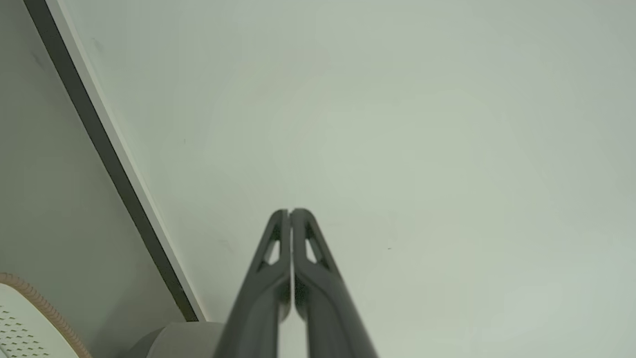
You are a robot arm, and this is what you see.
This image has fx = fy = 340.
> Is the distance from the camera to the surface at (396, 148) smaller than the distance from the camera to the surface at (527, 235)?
yes
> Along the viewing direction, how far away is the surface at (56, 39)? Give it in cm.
55.8
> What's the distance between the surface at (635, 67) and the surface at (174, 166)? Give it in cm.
86.3
